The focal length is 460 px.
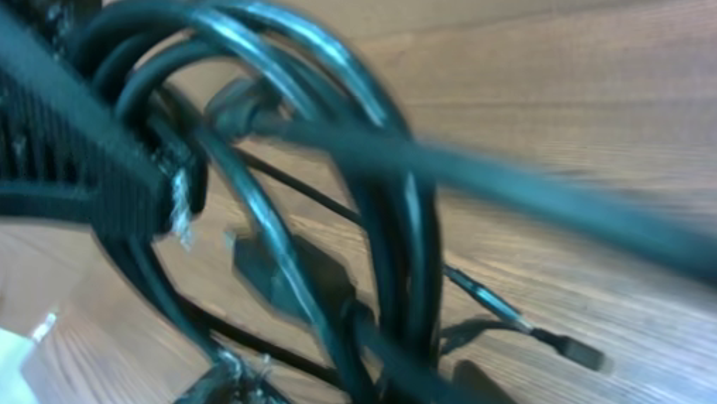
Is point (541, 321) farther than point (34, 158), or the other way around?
point (541, 321)

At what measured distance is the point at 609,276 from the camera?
1.291 ft

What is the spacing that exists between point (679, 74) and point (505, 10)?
0.268 metres

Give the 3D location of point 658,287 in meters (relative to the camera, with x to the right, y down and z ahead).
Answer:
(0.244, 0.070, 0.369)

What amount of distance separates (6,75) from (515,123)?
0.535m

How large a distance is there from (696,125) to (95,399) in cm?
83.1

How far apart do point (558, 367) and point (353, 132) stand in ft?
1.247

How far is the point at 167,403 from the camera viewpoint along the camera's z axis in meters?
0.581

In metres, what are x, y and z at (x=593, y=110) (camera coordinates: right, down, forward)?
(0.257, -0.099, 0.501)

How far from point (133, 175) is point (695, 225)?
1.450 feet

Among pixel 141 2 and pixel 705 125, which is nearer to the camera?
pixel 141 2

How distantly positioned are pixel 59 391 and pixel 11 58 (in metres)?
0.836

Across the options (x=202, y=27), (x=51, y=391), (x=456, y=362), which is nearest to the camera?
(x=202, y=27)

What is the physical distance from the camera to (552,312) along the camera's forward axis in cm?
40.1

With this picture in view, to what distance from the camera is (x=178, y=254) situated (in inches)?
30.30

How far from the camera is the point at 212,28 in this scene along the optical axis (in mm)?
71

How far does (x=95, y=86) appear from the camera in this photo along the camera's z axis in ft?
0.277

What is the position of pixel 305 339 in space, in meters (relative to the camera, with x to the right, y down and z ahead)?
(-0.061, 0.159, 0.526)

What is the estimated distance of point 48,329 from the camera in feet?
2.807

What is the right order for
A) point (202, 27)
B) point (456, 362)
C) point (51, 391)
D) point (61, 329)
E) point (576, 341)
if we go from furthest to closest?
point (61, 329) > point (51, 391) > point (456, 362) > point (576, 341) > point (202, 27)

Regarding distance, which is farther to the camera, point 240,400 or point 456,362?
point 456,362

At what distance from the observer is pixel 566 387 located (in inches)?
14.25

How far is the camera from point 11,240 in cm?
82.5
